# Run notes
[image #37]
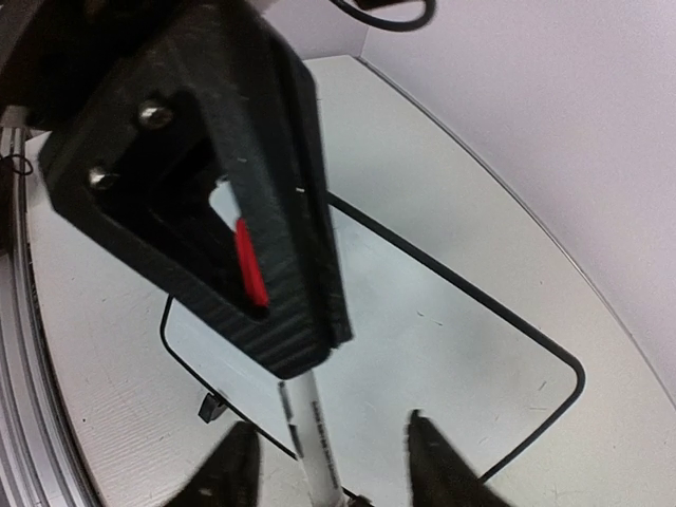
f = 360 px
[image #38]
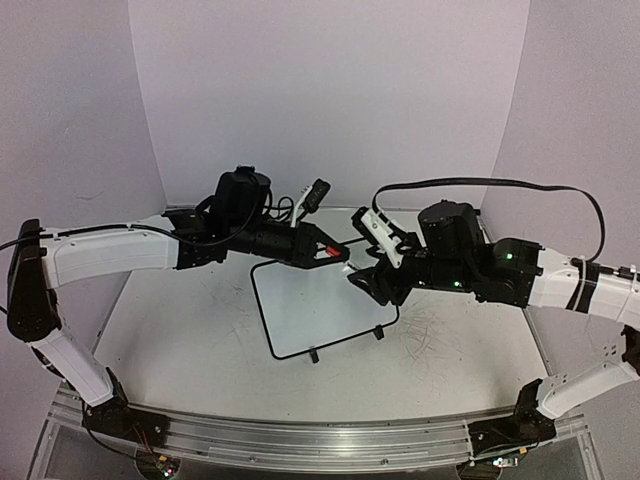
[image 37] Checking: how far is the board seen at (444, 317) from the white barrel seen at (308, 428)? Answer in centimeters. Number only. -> 14.4
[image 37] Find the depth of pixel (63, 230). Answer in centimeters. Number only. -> 38.6
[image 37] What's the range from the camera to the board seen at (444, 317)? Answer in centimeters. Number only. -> 21.0
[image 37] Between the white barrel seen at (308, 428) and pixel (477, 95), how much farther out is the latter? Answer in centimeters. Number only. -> 51.1
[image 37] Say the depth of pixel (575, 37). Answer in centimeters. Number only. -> 39.8
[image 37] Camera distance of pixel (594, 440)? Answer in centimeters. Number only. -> 35.0
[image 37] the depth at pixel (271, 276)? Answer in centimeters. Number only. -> 7.6
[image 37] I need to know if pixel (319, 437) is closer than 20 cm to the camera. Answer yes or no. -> Yes.
